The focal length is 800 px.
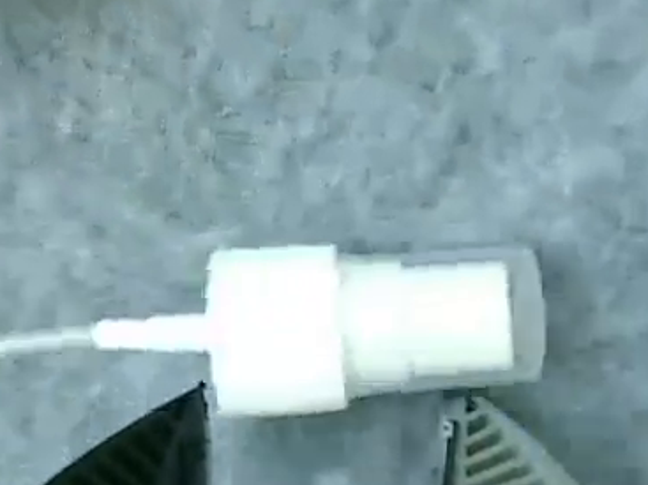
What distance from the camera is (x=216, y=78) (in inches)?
4.28

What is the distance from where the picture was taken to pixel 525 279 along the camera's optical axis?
4.30 inches

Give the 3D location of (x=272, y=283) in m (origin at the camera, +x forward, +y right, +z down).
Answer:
(0.107, -0.007, 0.005)

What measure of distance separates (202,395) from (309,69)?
52 mm

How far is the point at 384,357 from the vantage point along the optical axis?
10.6 cm

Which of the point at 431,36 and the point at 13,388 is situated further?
the point at 13,388

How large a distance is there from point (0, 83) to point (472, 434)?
83 mm

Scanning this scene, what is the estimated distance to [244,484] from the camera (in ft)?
0.43

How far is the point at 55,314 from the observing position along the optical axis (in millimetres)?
123

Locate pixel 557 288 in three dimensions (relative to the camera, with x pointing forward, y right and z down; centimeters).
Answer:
(11.4, 3.2, 0.6)

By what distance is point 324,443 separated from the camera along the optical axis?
0.13 m

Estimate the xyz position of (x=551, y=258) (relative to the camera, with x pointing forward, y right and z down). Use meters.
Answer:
(0.112, 0.030, 0.002)

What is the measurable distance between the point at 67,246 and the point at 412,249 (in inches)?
2.03

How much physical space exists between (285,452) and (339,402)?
0.02 meters

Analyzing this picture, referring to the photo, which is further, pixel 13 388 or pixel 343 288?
pixel 13 388

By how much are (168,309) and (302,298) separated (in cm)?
2.6

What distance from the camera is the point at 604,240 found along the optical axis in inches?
4.37

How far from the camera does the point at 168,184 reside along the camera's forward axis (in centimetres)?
11.4

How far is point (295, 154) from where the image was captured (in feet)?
0.36
